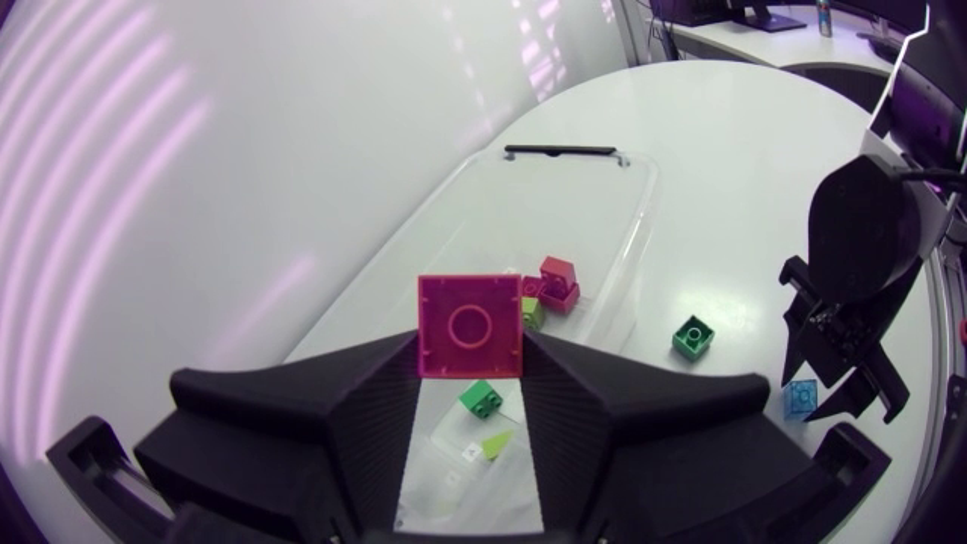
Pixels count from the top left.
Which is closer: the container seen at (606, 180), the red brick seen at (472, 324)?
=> red brick
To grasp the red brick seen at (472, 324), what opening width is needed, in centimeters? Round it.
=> 3
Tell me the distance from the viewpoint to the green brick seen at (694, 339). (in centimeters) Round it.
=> 27
